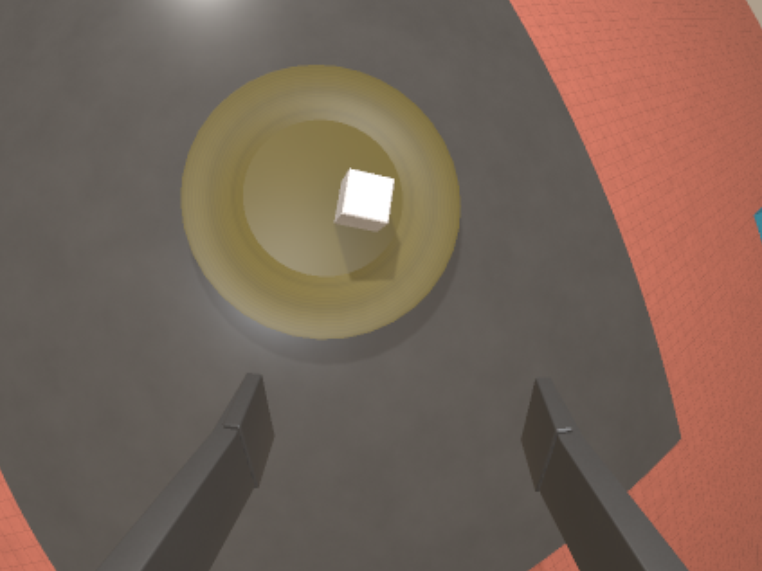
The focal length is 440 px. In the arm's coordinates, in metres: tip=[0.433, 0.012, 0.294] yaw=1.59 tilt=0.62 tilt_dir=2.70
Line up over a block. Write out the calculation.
Block: pixel (364, 200)
Spot straight below the gripper: (304, 349)
Offset right in the image ≈ 0.041 m
Offset up in the image ≈ 0.127 m
Image right, in the arm's axes = (cos(yaw), sin(yaw)) = (cos(1.59), sin(1.59)) = (-0.019, 1.000)
Image up, in the arm's axes = (-sin(yaw), cos(yaw)) = (-1.000, -0.019)
Move = offset right · image right + offset up · image up = 0.041 · (-0.019, 1.000) + 0.127 · (-1.000, -0.019) = (-0.128, 0.039) m
Target = tip + move = (0.433, 0.012) + (-0.128, 0.039) = (0.305, 0.051) m
Distance to move = √((-0.128)² + 0.039²) = 0.134 m
Lined up to begin with (within 0.02 m)? 0.134 ≥ 0.02, so no
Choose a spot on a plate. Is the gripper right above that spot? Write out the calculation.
Plate: pixel (290, 197)
Spot straight below the gripper: (304, 349)
Offset right in the image ≈ -0.018 m
Offset up in the image ≈ 0.136 m
Image right, in the arm's axes = (cos(yaw), sin(yaw)) = (cos(1.59), sin(1.59)) = (-0.019, 1.000)
Image up, in the arm's axes = (-sin(yaw), cos(yaw)) = (-1.000, -0.019)
Move = offset right · image right + offset up · image up = -0.018 · (-0.019, 1.000) + 0.136 · (-1.000, -0.019) = (-0.136, -0.021) m
Target = tip + move = (0.433, 0.012) + (-0.136, -0.021) = (0.297, -0.009) m
Distance to move = √((-0.136)² + (-0.021)²) = 0.138 m
Lined up (within 0.02 m)? 0.138 ≥ 0.02, so no
